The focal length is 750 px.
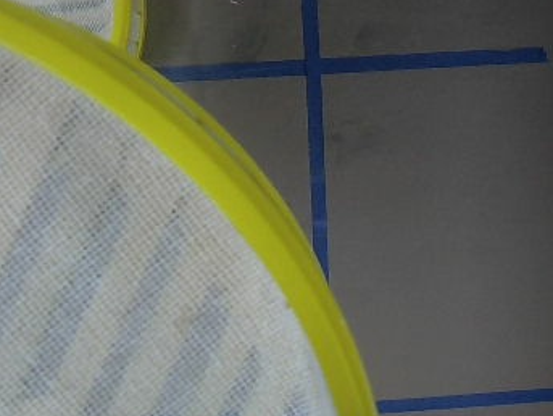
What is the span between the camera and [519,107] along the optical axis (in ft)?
1.59

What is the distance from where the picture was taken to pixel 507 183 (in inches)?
19.42

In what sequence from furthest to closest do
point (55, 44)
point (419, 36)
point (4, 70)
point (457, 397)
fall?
1. point (457, 397)
2. point (419, 36)
3. point (4, 70)
4. point (55, 44)

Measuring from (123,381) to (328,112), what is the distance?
0.34 metres

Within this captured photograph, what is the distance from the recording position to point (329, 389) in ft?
0.45

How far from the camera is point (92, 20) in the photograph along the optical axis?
447mm

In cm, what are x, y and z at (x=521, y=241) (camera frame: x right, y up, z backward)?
(16.7, -2.3, -50.0)

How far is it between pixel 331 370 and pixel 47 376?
0.07 m

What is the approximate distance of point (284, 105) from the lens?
1.588ft

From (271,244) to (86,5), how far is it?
1.161ft

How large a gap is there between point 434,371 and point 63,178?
0.41 meters

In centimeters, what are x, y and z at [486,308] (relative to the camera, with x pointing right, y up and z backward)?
(14.5, -7.0, -50.8)

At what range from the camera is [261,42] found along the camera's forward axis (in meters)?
0.48

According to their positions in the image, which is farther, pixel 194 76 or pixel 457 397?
pixel 457 397

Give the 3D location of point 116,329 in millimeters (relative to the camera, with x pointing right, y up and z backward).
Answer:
(-34, -26, -161)

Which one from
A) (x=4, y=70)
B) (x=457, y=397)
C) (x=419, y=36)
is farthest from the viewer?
(x=457, y=397)

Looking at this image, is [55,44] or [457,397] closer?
[55,44]

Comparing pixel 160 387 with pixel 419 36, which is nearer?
pixel 160 387

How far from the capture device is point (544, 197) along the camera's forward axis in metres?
0.49

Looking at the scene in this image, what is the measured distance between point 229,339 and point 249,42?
1.132 ft

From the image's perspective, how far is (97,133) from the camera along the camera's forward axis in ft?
0.49

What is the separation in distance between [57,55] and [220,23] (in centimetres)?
36.2

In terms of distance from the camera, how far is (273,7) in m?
0.47
